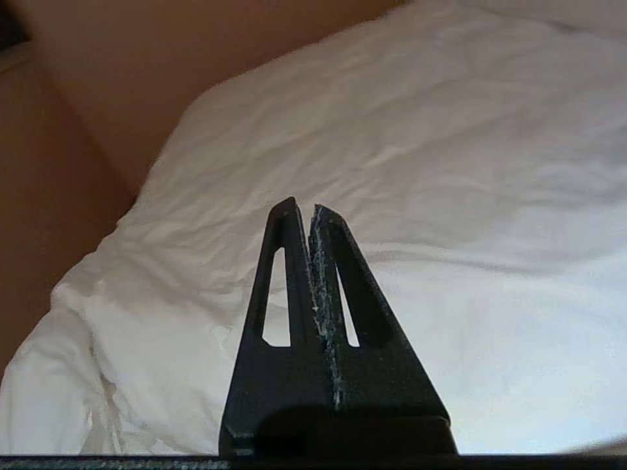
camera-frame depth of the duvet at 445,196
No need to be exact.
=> 699 millimetres
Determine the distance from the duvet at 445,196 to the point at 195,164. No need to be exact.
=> 759 millimetres
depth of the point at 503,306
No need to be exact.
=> 566 millimetres
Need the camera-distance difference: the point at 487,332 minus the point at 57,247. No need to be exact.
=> -1249 millimetres
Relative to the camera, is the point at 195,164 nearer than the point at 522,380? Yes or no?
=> No
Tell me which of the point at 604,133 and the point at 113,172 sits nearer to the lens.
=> The point at 604,133
